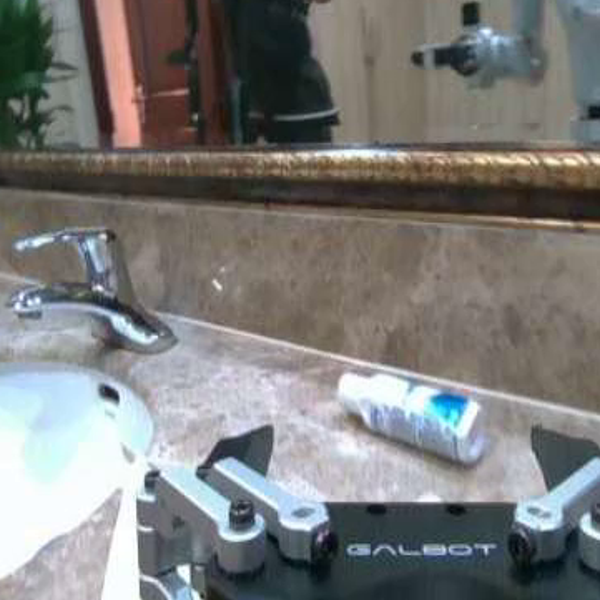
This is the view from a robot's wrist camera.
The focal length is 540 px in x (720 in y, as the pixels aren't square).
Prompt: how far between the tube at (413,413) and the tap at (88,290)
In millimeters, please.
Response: Around 445 millimeters, point to point.

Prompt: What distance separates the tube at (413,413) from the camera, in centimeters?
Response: It's about 45 centimeters away.

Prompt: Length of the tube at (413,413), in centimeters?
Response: Best guess, 14 centimeters.

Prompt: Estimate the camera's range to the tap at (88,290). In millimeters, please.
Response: The depth is 661 millimeters.

